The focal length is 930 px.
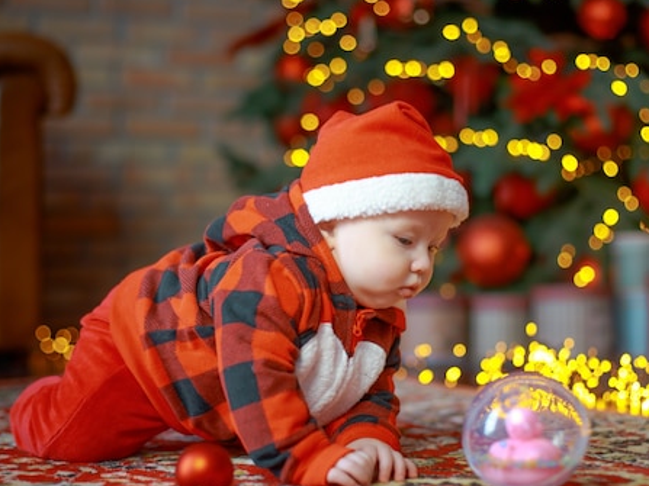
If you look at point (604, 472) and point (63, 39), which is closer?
point (604, 472)

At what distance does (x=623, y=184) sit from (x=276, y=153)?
128cm

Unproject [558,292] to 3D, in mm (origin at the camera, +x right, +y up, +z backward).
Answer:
(591, -125, -2342)

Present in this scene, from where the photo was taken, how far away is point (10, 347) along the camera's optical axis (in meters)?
2.31

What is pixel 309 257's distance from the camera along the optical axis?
41.2 inches

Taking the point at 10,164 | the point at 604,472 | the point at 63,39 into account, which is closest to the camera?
the point at 604,472

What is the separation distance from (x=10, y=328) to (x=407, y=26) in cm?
130

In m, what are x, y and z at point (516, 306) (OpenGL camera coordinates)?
(0.50, -0.17, -2.41)

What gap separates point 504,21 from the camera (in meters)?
2.43

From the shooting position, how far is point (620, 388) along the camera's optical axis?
5.21ft

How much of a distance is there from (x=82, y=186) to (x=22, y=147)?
85 centimetres

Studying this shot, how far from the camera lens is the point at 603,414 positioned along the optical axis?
1.43 metres

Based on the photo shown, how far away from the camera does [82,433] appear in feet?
3.69

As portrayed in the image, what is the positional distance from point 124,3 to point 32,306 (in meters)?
1.35

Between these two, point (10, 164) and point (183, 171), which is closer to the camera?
point (10, 164)

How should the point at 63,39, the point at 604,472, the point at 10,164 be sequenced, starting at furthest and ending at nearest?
1. the point at 63,39
2. the point at 10,164
3. the point at 604,472

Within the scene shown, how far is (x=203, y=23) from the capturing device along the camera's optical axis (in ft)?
10.9

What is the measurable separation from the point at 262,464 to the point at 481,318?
1530 millimetres

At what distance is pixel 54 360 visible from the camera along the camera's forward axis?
2.37 metres

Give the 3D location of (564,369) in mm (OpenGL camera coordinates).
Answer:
(480, -253, -1854)

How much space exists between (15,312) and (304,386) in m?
1.46

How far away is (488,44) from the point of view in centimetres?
245
